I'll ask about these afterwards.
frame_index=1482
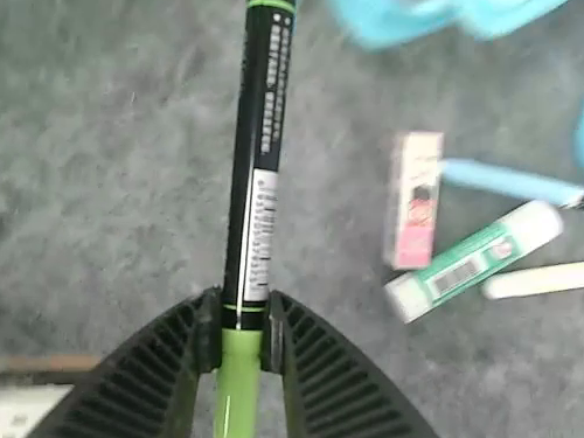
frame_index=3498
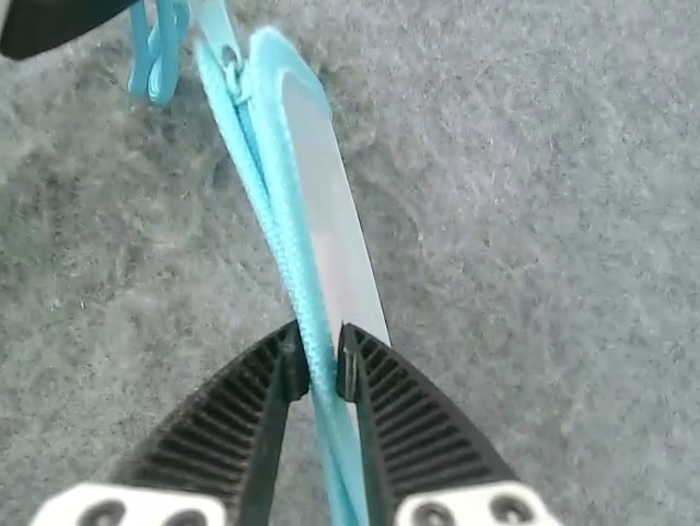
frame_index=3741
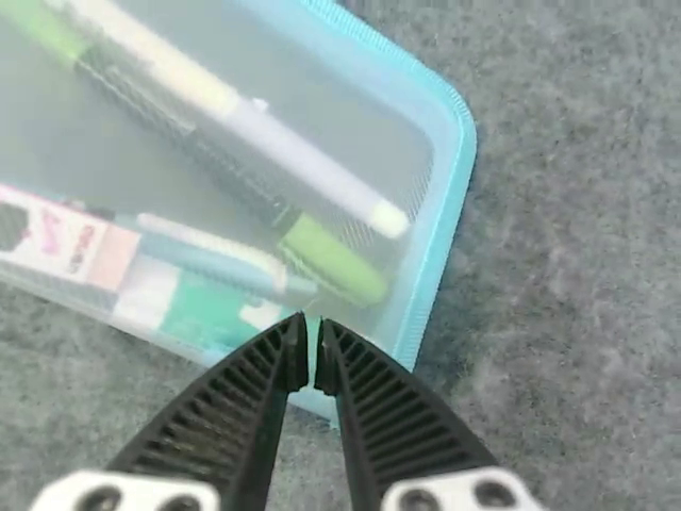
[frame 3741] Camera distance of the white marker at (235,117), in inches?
6.7 in

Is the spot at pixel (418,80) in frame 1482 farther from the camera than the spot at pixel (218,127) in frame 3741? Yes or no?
yes

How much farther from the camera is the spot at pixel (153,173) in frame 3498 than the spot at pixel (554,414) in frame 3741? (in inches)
1.8 in

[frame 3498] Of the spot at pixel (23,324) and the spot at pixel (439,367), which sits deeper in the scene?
the spot at pixel (439,367)

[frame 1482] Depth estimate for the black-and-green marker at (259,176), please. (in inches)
4.8 in

